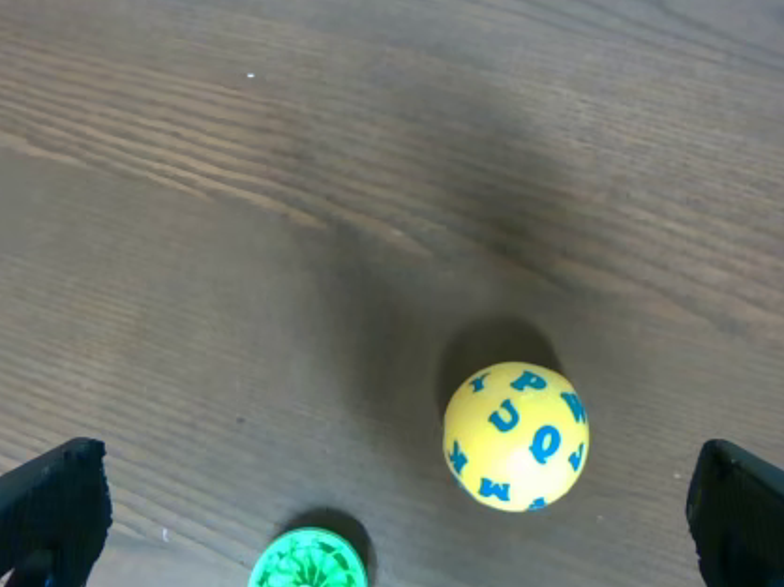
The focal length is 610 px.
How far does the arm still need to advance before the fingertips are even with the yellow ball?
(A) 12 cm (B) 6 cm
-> A
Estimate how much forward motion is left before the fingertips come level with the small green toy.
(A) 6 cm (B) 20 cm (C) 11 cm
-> C
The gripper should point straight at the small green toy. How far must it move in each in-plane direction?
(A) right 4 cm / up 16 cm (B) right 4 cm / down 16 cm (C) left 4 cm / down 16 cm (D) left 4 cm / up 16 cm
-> C
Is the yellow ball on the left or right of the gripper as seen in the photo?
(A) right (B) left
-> A
